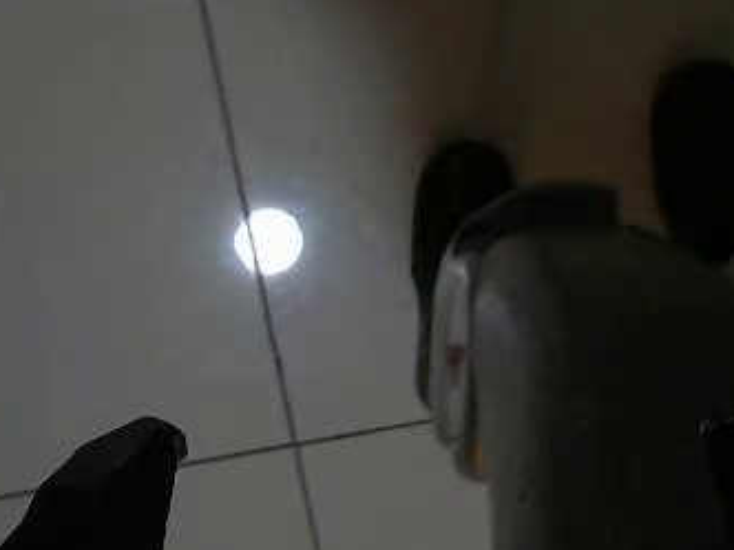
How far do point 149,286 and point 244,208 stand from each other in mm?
85

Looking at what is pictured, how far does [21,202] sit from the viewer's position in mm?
608

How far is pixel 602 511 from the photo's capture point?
12.8cm

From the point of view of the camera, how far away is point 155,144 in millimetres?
606

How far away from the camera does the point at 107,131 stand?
1.981 ft

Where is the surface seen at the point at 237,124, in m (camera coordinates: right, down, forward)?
(-0.085, -0.099, 0.604)

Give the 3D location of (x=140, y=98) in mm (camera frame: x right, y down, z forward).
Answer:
(-148, -116, 600)

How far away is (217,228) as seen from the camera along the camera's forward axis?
0.614 m

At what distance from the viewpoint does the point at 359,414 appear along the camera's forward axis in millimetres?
640

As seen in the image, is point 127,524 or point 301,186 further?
point 301,186

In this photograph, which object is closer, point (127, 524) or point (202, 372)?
point (127, 524)

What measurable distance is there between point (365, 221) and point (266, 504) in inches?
8.64

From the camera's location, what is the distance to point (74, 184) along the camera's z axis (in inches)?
23.97

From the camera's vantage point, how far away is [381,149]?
0.604 metres

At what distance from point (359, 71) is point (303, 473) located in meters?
0.285

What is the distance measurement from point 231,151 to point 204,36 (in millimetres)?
75

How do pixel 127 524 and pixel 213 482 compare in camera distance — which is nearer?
pixel 127 524

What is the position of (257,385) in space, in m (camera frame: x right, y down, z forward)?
(-0.077, 0.078, 0.634)

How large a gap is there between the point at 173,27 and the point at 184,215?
0.122 m

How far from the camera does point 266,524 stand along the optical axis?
0.653 m

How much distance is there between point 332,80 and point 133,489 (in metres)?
0.527
